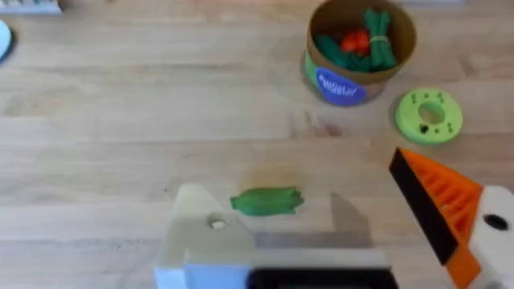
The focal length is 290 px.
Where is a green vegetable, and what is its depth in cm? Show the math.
Position in the image: (267, 201)
Edge pixels: (230, 202), (303, 200)
Apparent size = √((303 − 230)² + (202 − 200)²) = 73 px
Physical size ≈ 9.3 cm
Depth = focal length × physical size / apparent size = 290 × 9.3 / 73 = 36.9 cm
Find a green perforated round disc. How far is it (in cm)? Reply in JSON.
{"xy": [430, 116], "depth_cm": 43.1}
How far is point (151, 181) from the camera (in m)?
0.408
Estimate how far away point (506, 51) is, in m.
0.475
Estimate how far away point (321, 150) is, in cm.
41.9
